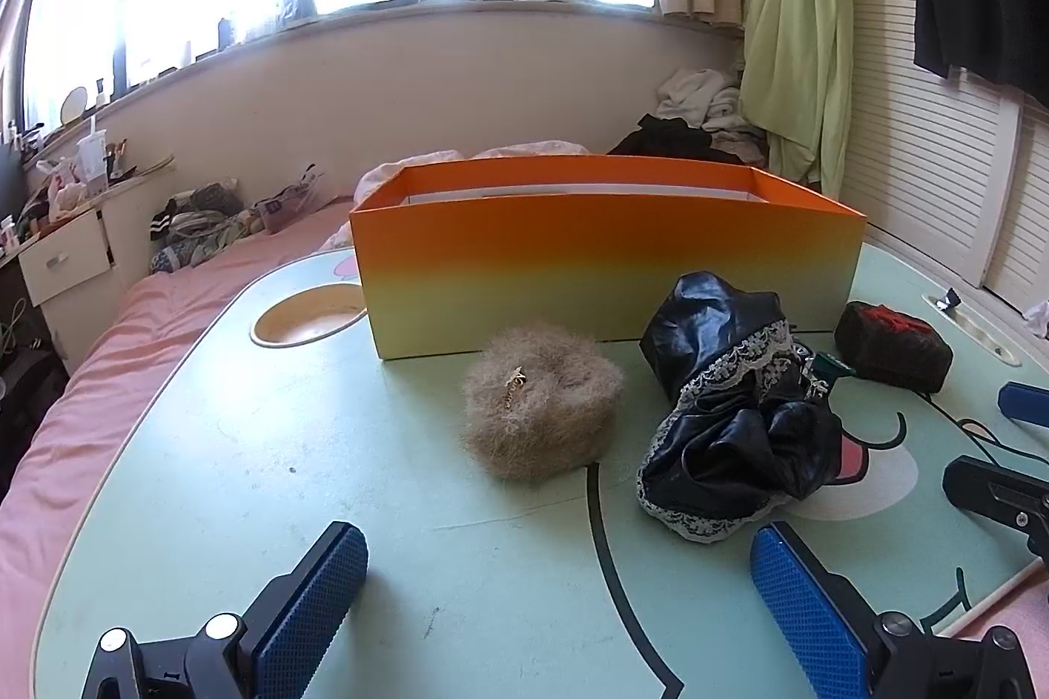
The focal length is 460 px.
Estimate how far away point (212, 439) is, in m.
0.151
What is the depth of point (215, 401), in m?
0.172
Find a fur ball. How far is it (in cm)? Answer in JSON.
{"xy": [540, 411], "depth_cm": 12.2}
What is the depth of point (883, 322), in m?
0.173
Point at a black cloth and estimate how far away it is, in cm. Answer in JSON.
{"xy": [729, 419], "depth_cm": 11.8}
